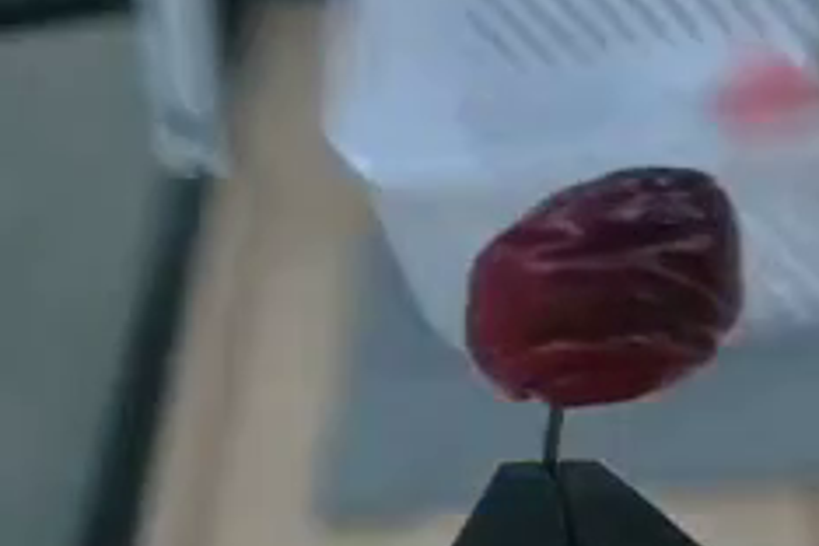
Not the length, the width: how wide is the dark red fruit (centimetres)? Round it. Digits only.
3

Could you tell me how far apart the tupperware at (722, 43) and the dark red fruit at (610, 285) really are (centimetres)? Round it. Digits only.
32

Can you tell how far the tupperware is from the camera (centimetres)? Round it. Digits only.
41

